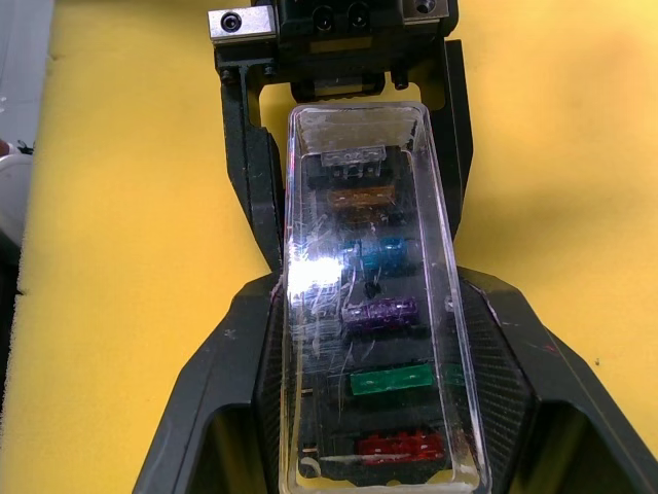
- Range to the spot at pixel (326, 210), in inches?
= 4.0
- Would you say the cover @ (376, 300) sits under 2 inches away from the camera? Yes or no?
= no
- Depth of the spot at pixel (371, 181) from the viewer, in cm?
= 10.5
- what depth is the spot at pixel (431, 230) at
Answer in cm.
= 9.9
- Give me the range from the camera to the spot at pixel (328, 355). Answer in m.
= 0.086
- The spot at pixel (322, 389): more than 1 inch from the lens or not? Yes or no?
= yes
